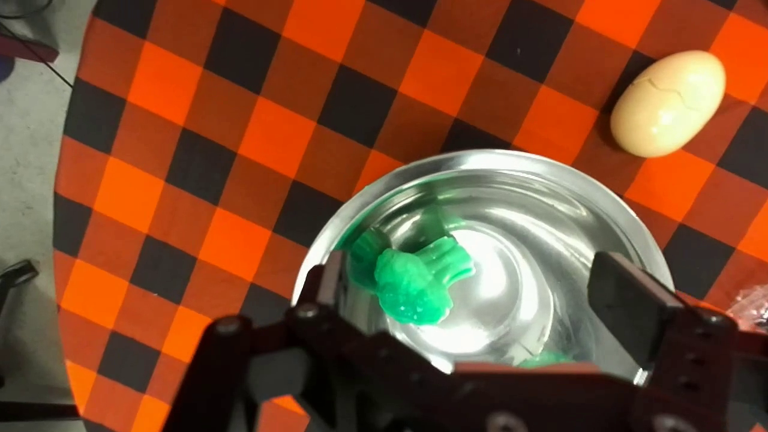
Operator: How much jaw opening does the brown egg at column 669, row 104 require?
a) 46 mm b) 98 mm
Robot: a
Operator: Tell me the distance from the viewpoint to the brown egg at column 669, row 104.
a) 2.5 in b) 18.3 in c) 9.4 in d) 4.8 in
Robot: c
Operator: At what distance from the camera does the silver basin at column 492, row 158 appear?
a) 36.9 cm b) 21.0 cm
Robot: b
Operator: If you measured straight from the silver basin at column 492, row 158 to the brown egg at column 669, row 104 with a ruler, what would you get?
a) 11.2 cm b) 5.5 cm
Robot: a
